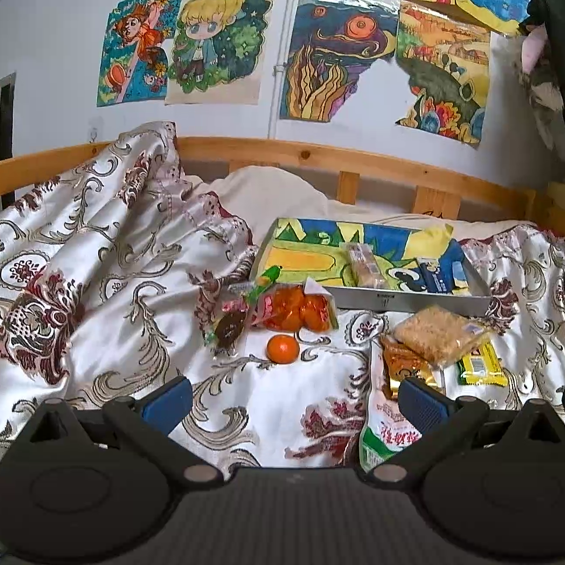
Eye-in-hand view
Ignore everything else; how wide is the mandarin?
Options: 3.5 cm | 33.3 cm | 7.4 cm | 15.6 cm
3.5 cm
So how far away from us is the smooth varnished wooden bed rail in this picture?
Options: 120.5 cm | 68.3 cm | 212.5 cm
68.3 cm
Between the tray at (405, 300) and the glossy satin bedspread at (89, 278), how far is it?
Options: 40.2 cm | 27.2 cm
40.2 cm
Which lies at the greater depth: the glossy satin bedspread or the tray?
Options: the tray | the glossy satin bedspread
the tray
